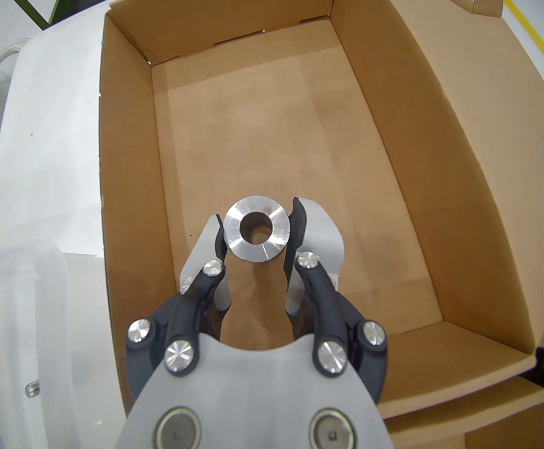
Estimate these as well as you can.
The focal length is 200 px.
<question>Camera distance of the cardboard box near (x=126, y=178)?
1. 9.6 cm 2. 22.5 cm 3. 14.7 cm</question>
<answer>3.</answer>
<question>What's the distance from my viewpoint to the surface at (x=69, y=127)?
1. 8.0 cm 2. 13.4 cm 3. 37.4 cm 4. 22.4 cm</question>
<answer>4.</answer>
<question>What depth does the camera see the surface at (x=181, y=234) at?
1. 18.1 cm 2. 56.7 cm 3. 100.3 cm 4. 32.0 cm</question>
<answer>1.</answer>
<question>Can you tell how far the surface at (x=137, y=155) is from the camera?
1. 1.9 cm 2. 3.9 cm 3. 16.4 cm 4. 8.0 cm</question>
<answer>3.</answer>
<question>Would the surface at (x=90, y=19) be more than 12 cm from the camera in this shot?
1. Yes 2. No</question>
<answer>1.</answer>
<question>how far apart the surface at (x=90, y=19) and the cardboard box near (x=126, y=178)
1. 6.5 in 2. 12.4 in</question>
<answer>2.</answer>
